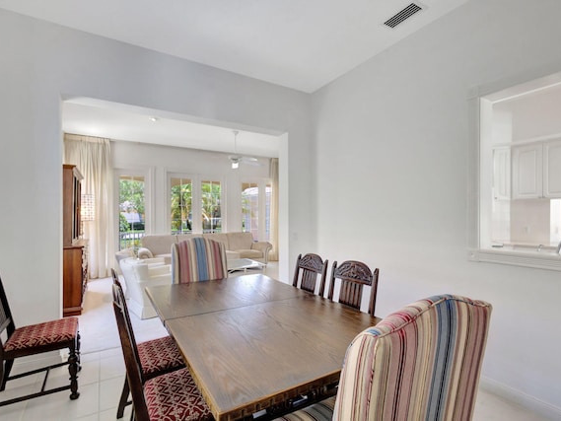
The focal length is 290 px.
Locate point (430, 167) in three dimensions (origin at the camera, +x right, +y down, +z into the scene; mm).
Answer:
(1332, -386, 2613)

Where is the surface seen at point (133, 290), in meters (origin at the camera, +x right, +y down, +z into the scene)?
(-1.95, 1.06, 3.91)

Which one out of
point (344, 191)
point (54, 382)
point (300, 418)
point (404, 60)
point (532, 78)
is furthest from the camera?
point (344, 191)

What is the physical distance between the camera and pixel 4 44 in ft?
7.94

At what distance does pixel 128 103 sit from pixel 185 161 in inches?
164

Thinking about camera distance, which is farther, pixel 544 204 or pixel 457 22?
pixel 544 204

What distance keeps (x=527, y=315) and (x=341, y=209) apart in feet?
6.48

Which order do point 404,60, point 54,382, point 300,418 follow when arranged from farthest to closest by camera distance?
point 404,60, point 54,382, point 300,418

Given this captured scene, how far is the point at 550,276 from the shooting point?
6.31 feet

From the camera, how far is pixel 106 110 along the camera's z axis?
4.34 meters

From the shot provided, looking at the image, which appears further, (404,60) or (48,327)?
(404,60)

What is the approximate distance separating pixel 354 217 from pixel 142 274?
267 centimetres

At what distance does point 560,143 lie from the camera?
318 centimetres

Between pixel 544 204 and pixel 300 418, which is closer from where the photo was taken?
pixel 300 418

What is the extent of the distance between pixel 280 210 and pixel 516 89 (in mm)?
2755

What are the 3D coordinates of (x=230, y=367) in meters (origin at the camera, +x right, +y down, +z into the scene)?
(-0.20, 0.61, 1.15)

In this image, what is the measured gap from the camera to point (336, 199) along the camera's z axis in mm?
3653

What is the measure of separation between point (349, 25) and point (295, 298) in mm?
2377

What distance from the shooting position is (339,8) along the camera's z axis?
7.84ft

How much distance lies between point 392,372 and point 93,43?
3.44 meters

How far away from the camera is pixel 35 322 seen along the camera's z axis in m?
2.52

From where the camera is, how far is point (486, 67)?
7.30 ft

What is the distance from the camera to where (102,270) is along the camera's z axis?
19.5ft
